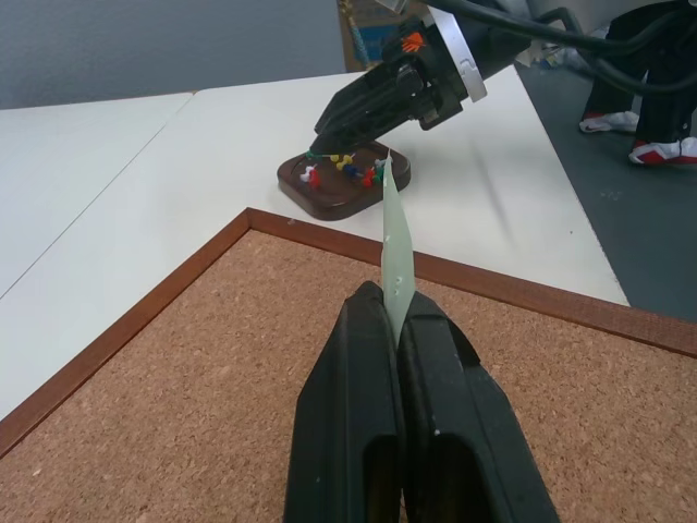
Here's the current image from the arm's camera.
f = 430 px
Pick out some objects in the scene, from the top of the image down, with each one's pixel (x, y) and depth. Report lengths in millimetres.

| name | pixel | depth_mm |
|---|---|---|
| brown wooden tray | [339, 196] | 304 |
| cork board | [192, 420] | 188 |

